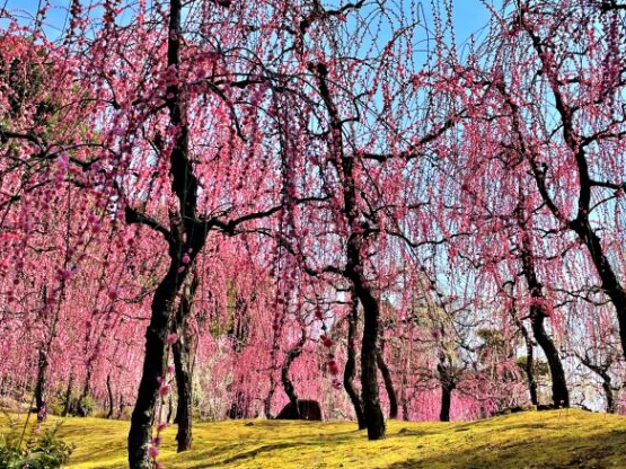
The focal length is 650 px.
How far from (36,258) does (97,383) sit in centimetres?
1140

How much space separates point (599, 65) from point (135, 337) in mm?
9579

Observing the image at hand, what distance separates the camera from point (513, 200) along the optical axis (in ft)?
24.3

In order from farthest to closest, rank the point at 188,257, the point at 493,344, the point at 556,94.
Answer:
the point at 493,344 → the point at 556,94 → the point at 188,257

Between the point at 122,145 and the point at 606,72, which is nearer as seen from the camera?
the point at 122,145

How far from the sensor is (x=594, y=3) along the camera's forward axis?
4093 mm

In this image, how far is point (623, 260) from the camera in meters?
6.96

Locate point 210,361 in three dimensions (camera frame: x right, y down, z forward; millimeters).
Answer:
(-2672, 3299, 16687)

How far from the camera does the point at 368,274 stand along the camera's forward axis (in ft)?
24.6

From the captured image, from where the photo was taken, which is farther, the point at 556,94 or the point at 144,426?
the point at 556,94

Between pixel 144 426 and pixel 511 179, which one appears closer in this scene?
pixel 144 426

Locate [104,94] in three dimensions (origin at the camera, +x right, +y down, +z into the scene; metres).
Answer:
(-1.72, -1.16, 5.24)

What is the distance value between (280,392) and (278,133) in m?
18.4

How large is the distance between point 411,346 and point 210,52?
10419mm

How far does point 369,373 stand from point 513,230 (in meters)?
2.35

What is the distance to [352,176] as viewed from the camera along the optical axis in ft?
16.0

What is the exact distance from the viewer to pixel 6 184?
7187 millimetres

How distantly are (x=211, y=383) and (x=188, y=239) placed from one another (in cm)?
1529

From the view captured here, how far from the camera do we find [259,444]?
8402 mm

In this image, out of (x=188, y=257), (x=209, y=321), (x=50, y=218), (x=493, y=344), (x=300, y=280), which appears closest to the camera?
(x=300, y=280)

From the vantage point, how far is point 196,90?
10.3 feet

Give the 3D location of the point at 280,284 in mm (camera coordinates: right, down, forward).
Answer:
(-130, 198, 2544)

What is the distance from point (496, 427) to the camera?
269 inches
